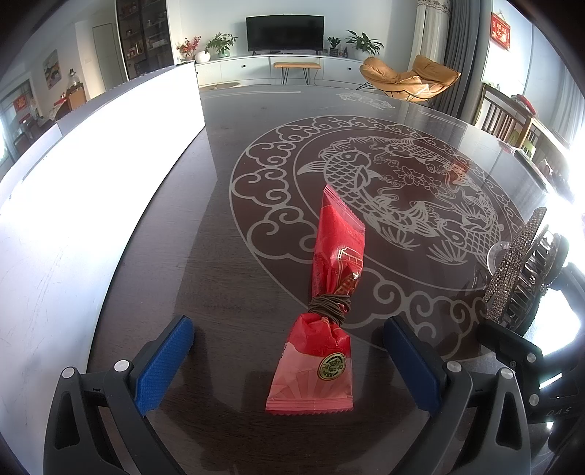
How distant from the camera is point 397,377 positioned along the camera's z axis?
132 mm

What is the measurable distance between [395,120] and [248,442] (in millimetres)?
575

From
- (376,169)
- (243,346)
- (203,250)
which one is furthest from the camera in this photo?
(376,169)

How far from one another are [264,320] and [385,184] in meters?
0.216

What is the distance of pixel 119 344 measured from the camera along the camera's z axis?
138 mm

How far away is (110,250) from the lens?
16.7 centimetres

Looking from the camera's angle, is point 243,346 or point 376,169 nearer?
point 243,346

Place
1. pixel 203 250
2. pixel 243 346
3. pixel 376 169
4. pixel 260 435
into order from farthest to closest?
pixel 376 169
pixel 203 250
pixel 243 346
pixel 260 435

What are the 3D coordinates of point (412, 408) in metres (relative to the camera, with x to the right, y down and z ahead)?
(0.093, 0.117, 0.116)

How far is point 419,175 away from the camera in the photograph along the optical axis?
0.272m

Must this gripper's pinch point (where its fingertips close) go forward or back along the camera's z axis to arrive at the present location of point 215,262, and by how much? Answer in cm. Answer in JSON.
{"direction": "forward", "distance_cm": 5.8}

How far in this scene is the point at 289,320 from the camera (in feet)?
0.526

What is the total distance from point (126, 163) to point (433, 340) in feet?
1.093

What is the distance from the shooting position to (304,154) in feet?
0.943

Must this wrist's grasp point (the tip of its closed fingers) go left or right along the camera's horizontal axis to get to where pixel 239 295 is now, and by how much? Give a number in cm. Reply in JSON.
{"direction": "left", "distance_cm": 3.8}

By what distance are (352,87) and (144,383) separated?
3.084 m

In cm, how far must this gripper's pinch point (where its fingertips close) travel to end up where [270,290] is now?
4.6

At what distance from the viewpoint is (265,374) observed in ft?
0.450

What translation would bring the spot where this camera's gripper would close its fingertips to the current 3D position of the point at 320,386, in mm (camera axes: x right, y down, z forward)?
(15, 25, -44)

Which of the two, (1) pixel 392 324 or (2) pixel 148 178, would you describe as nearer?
(1) pixel 392 324

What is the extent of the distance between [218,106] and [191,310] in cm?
48.3

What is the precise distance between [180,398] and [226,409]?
35mm

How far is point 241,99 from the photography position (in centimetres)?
45.2

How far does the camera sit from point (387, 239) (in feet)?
0.672

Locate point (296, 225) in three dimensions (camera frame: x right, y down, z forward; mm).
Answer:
(9, -24, 213)

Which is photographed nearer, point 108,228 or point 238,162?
point 108,228

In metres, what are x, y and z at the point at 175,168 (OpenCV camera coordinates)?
(-0.160, -0.118, 0.276)
